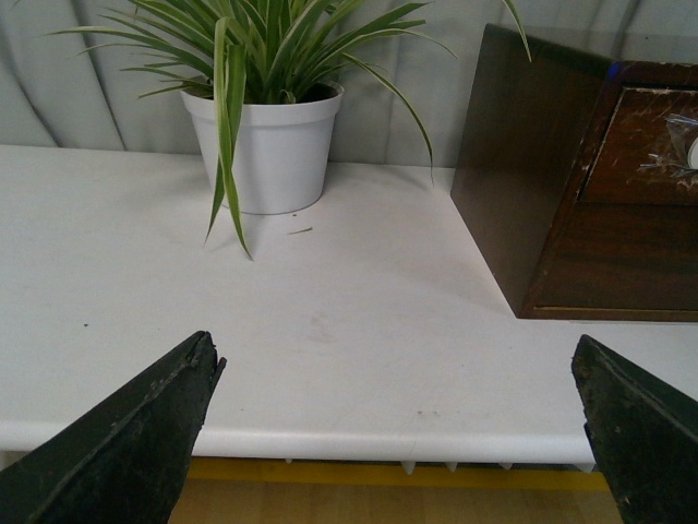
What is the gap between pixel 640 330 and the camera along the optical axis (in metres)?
0.375

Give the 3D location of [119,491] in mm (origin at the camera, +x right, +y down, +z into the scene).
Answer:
(-35, 34, 66)

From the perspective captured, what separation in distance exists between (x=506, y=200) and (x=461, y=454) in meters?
0.240

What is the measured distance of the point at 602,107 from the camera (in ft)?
0.915

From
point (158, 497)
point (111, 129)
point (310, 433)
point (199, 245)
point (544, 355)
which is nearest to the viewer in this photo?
point (158, 497)

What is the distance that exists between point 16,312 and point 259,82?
317 mm

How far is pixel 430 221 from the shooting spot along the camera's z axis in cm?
53.1

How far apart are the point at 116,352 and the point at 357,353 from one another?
0.596 feet

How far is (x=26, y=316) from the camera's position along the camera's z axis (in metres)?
0.352

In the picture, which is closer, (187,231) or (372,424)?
(372,424)

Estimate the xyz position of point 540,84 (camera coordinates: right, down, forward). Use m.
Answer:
(0.155, -0.149, 0.351)

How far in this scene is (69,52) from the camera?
0.572 meters

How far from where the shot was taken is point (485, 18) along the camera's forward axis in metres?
0.546

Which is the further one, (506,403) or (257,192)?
(257,192)

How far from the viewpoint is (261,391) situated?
0.986ft

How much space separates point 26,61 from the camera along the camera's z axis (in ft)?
1.898

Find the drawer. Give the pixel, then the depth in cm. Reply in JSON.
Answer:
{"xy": [644, 143], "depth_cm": 29.2}

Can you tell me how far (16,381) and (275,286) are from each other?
0.202 metres
